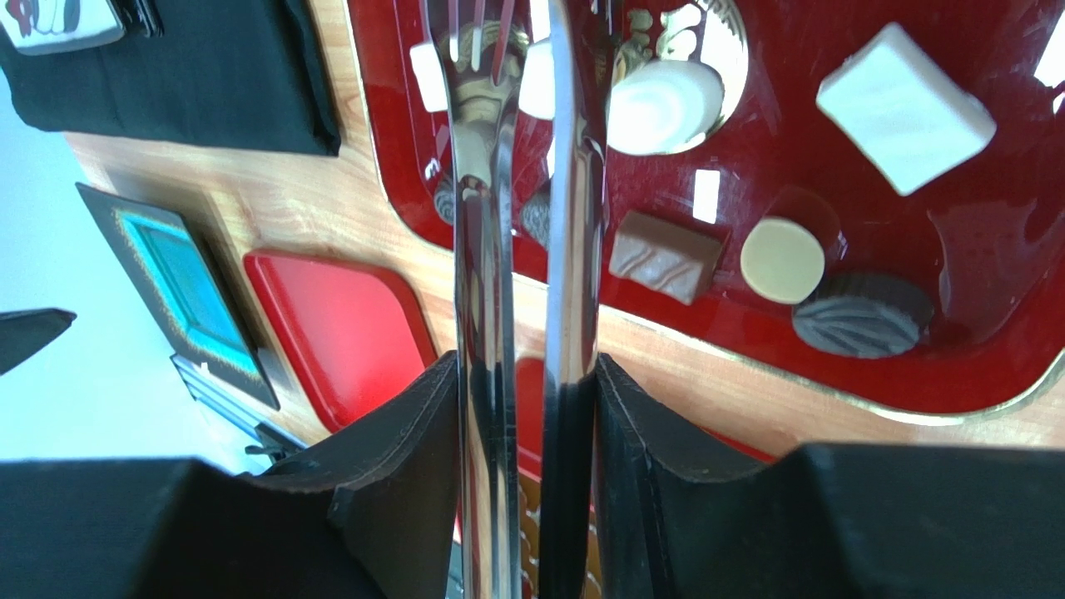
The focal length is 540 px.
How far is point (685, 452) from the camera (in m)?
0.074
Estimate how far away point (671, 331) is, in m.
0.209
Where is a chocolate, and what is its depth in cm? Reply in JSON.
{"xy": [663, 256], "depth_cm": 18.0}
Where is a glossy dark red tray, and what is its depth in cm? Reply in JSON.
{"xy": [967, 238], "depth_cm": 14.1}
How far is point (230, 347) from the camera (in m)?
0.523
